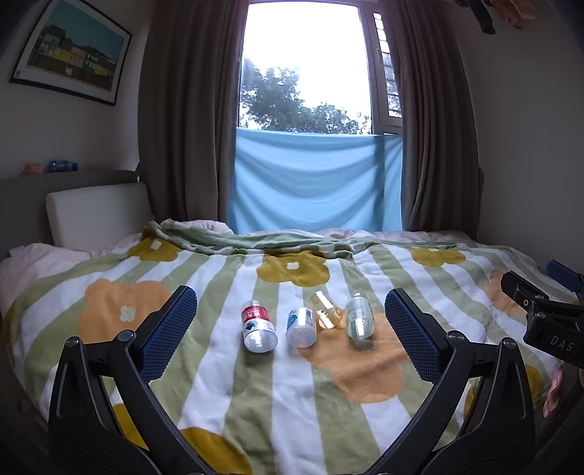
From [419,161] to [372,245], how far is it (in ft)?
2.157

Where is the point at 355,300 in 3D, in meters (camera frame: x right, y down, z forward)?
(0.145, 0.174, 0.480)

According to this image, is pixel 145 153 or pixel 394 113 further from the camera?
pixel 394 113

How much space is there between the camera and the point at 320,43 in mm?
1146

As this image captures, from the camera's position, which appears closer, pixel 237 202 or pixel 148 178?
pixel 148 178

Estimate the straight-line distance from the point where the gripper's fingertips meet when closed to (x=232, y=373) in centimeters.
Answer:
31.6

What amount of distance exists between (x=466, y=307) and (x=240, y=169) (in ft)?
4.183

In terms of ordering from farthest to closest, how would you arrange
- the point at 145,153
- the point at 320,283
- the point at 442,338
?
the point at 145,153
the point at 320,283
the point at 442,338

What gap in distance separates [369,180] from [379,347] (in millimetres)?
1114

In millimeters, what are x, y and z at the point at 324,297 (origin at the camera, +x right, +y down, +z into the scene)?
(75, 171, 503)

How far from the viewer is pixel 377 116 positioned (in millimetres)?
1247

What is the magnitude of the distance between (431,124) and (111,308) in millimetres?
1603

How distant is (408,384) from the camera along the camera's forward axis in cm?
27.3

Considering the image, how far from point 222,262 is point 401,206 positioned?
108.3 cm

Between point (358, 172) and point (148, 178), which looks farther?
point (358, 172)

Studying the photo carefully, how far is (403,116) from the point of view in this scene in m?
1.117

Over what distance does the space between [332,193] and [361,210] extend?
0.709 feet

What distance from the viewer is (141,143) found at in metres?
1.025

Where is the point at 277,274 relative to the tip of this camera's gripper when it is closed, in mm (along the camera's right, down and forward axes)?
(-47, 126, 579)

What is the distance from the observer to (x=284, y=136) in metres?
1.259

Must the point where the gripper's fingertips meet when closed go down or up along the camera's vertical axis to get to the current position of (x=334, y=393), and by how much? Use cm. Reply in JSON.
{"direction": "down", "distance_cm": 23.7}

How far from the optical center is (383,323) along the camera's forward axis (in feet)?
1.521

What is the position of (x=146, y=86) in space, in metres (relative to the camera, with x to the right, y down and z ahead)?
(-0.869, -0.823, 0.944)

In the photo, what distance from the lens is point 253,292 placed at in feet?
1.995

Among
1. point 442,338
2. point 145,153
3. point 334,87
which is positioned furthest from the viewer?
point 334,87

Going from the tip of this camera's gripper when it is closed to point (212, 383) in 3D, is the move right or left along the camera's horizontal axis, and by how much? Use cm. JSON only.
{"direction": "left", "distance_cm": 13.6}

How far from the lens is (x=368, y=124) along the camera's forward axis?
1.291 metres
